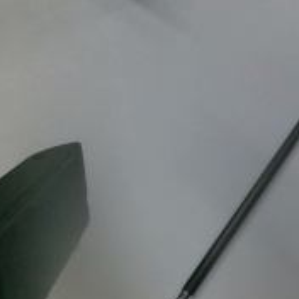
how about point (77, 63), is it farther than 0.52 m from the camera nope
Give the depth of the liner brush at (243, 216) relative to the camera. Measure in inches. approximately 7.0 in
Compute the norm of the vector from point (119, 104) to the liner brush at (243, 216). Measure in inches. approximately 4.1 in
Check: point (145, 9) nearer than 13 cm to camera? nope
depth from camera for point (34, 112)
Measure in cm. approximately 24.7 cm
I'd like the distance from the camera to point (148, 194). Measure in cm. approximately 19.9 cm
